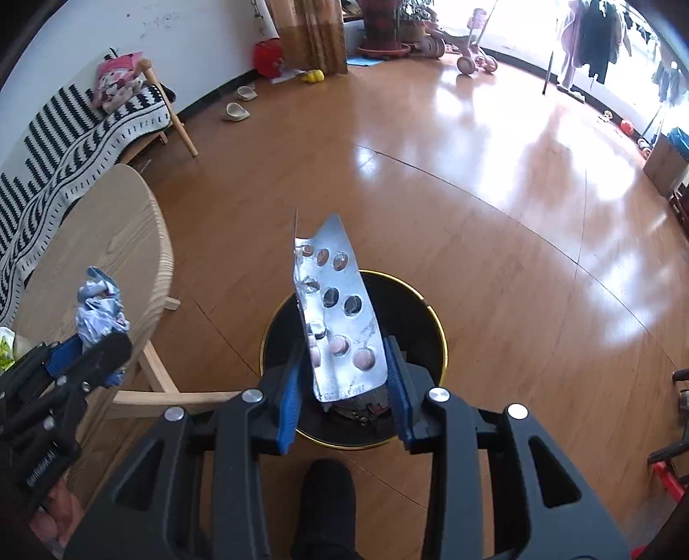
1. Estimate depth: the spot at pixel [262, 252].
74.0 cm from the camera.
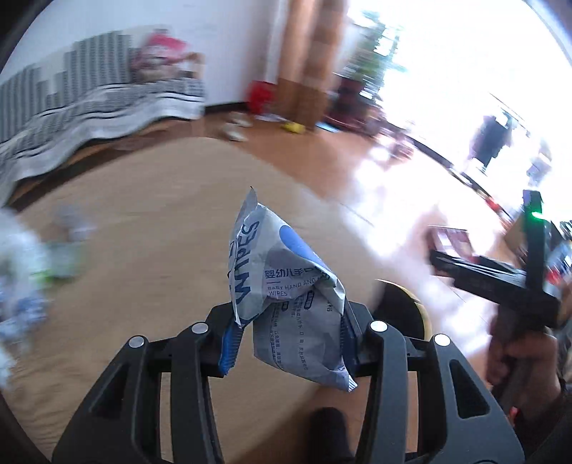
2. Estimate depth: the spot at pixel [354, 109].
208.2 cm from the camera.
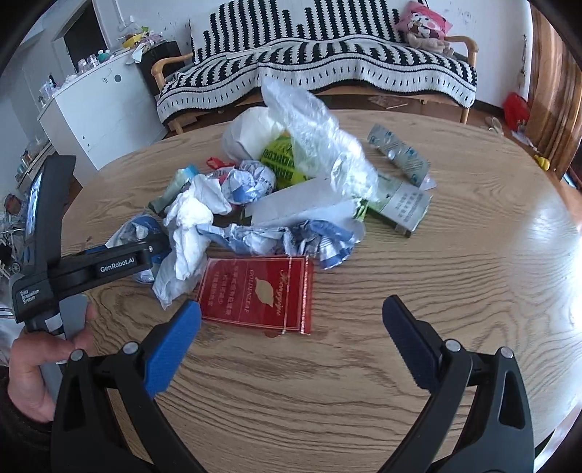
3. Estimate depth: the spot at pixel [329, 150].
17.7 cm from the camera.
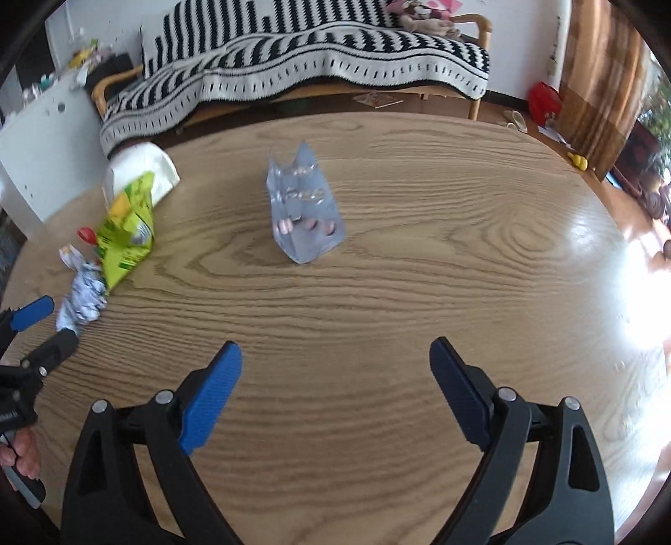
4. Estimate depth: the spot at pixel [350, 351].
13.1 cm from the camera.
